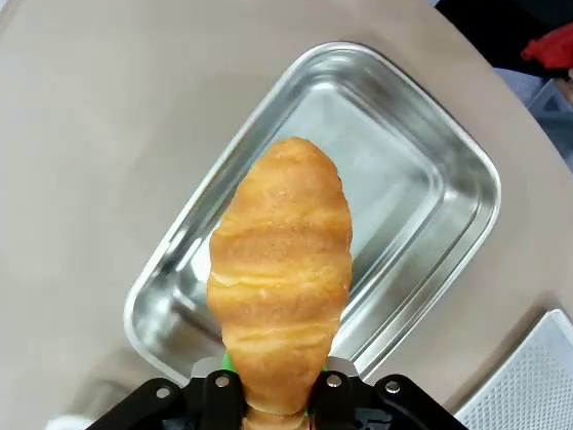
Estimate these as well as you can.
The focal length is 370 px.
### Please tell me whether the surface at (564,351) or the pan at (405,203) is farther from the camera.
the surface at (564,351)

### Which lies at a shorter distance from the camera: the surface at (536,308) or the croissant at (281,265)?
the croissant at (281,265)

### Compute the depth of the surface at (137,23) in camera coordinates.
19.1 cm

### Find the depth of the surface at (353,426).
8.1 cm

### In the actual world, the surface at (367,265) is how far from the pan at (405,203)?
4.4 cm

